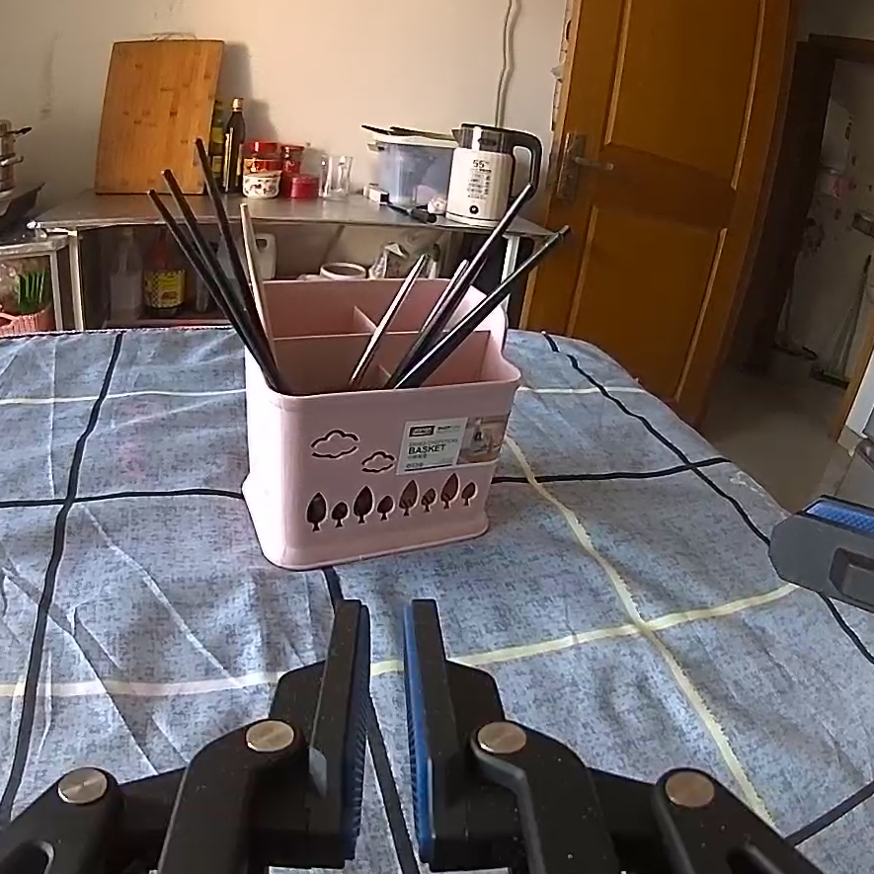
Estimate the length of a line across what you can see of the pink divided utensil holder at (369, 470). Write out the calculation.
Real span ≈ 17.1 cm
Edges: (381, 280), (381, 553)
Span in the image = 553 − 280 = 273 px
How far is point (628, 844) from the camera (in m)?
0.063
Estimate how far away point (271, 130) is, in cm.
147.0
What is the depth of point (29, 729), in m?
0.221
